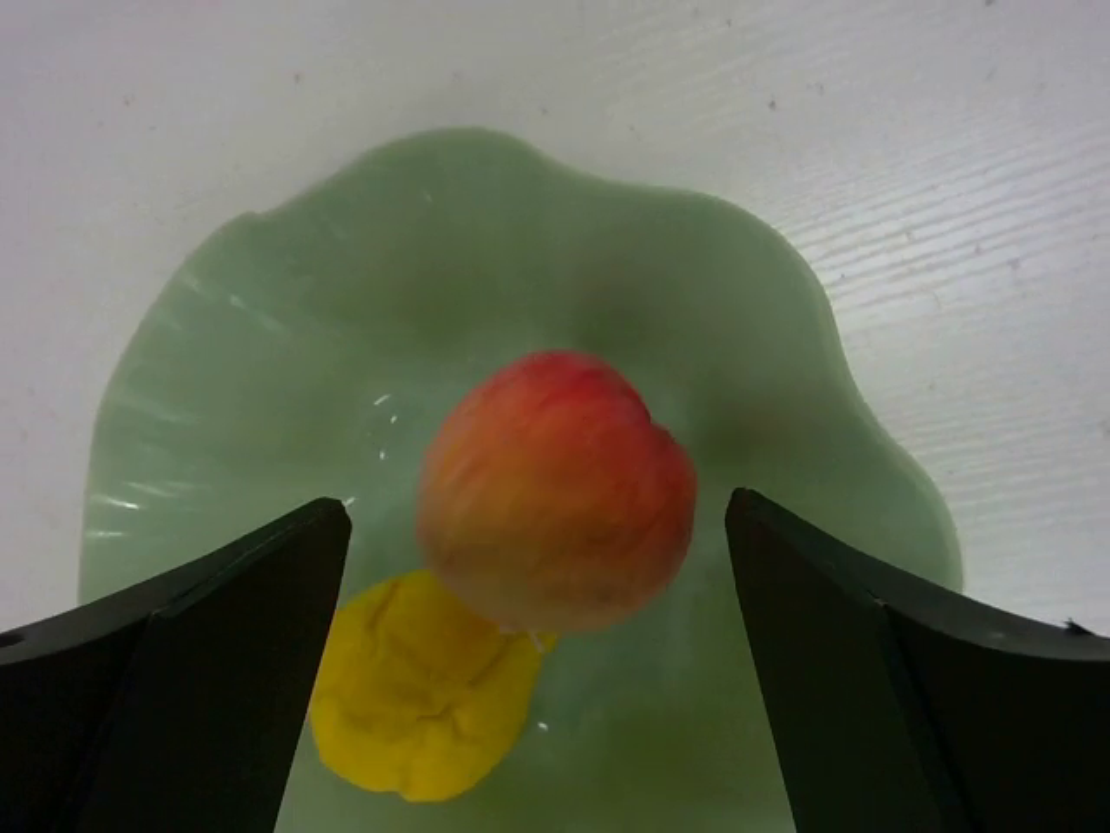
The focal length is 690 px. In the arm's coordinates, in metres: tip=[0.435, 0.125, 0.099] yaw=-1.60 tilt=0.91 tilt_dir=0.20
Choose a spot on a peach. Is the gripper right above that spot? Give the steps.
Peach: pixel (557, 511)
Spot straight below the gripper: (535, 511)
Offset right in the picture ≈ 0.007 m
Offset up in the picture ≈ 0.001 m
Picture right, in the arm's axes = (cos(yaw), sin(yaw)) = (cos(-1.60), sin(-1.60)) = (-0.029, -1.000)
Picture up, in the arm's axes = (-sin(yaw), cos(yaw)) = (1.000, -0.029)
Move = offset right · picture right + offset up · picture up = 0.007 · (-0.029, -1.000) + 0.001 · (1.000, -0.029) = (0.001, -0.007) m
Goal = tip + move = (0.435, 0.125) + (0.001, -0.007) = (0.436, 0.118) m
Length of the move = √(0.001² + (-0.007)²) = 0.007 m
Lined up (within 0.02 m)? 0.007 < 0.02, so yes
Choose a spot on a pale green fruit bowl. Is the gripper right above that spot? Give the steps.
Pale green fruit bowl: pixel (295, 368)
Spot straight below the gripper: (535, 511)
Offset right in the picture ≈ -0.087 m
Offset up in the picture ≈ 0.036 m
Picture right, in the arm's axes = (cos(yaw), sin(yaw)) = (cos(-1.60), sin(-1.60)) = (-0.029, -1.000)
Picture up, in the arm's axes = (-sin(yaw), cos(yaw)) = (1.000, -0.029)
Move = offset right · picture right + offset up · picture up = -0.087 · (-0.029, -1.000) + 0.036 · (1.000, -0.029) = (0.039, 0.086) m
Goal = tip + move = (0.435, 0.125) + (0.039, 0.086) = (0.474, 0.211) m
Length of the move = √(0.039² + 0.086²) = 0.094 m
Lined up (within 0.02 m)? 0.094 ≥ 0.02, so no
